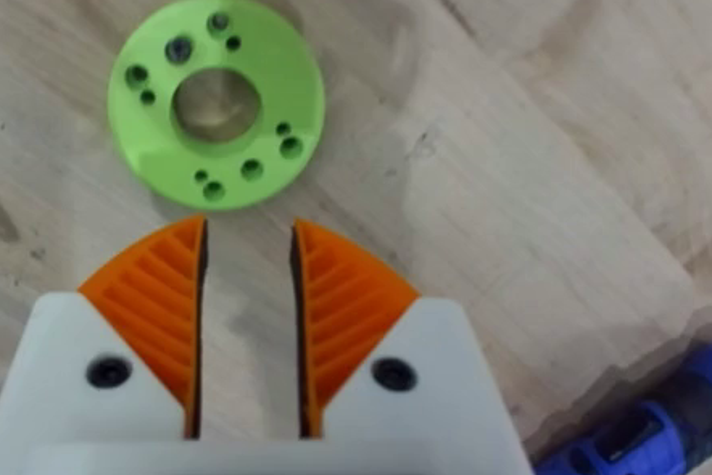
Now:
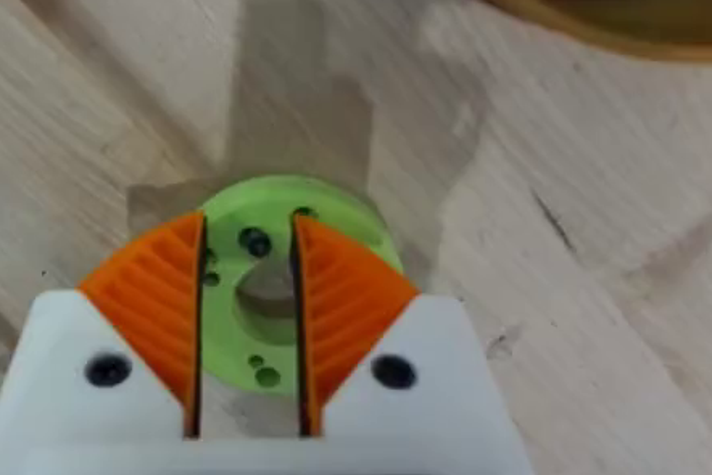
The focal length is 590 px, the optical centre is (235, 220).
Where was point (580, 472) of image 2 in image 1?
[520, 262]
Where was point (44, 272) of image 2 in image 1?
[3, 126]
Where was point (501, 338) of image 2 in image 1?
[424, 136]
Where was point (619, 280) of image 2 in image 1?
[521, 61]
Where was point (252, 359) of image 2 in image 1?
[197, 175]
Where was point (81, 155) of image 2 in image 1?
[17, 3]
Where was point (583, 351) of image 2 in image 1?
[501, 138]
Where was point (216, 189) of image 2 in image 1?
[144, 19]
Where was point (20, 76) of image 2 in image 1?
out of view
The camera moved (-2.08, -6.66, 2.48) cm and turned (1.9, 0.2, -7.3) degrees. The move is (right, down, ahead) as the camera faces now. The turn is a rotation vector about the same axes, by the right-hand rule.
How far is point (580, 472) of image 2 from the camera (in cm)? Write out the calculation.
Match in image 1: (520, 262)
Lens distortion: small
Without the rotation = (520, 262) rotated by (-1.9, -0.2, 7.3) degrees = (510, 317)
Shift in y = 317 - 472 = -155 px
Pixels from centre = 317 - 220 = 97 px
Depth = (focal length * move down - pixels from centre * move ahead) / shift = (590 * (-6.66) - 97 * 2.48) / (-155) = (-3929.4 - 240.56) / (-155) = -4169.96 / (-155) = 26.9 cm
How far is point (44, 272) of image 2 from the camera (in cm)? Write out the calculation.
Match in image 1: (3, 126)
Lens distortion: small
Without the rotation = (3, 126) rotated by (-1.9, -0.2, 7.3) degrees = (14, 117)
Shift in y = 117 - 272 = -155 px
Pixels from centre = 117 - 220 = -103 px
Depth = (focal length * move down - pixels from centre * move ahead) / shift = (590 * (-6.66) - (-103) * 2.48) / (-155) = (-3929.4 - (-255.44)) / (-155) = -3673.96 / (-155) = 23.7 cm
